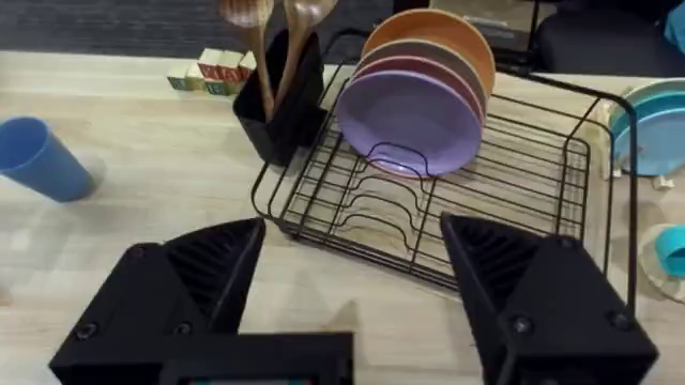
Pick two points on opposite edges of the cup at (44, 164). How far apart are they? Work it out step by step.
Real size ≈ 7.3 cm
Edges: (33, 189), (58, 137)
Size in pixels = √((58 − 33)² + (189 − 137)²) = 58 px
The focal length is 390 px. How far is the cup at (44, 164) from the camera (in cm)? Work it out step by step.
Depth = focal length × real size / size in pixels = 390 × 7.3 / 58 = 49.1 cm
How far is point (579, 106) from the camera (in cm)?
60.2
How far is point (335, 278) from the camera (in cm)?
48.2
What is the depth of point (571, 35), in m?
1.281
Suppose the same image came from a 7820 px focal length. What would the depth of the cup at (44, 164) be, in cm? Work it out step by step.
Depth = focal length × real size / size in pixels = 7820 × 7.3 / 58 = 984.2 cm
